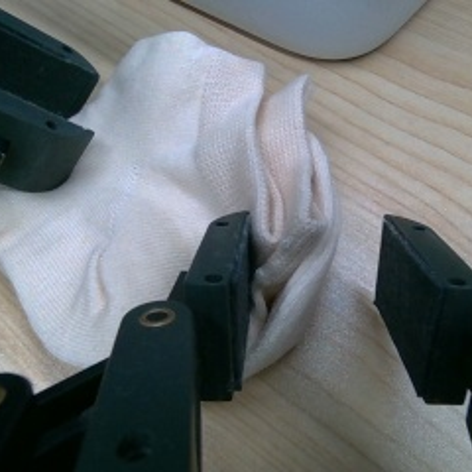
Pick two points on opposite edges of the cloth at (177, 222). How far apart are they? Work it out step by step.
Real size ~ 7.5 cm
Opposite edges: (37, 331), (305, 125)
Size in pixels = sqrt((305 - 37)**2 + (331 - 125)**2) = 338 px
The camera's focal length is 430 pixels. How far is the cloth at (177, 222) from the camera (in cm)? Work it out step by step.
Depth = focal length * real size / size in pixels = 430 * 7.5 / 338 = 9.5 cm
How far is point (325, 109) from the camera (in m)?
0.149
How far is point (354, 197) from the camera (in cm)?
13.1
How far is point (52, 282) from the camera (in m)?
0.097
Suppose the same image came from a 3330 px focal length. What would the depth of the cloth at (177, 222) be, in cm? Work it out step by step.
Depth = focal length * real size / size in pixels = 3330 * 7.5 / 338 = 73.9 cm
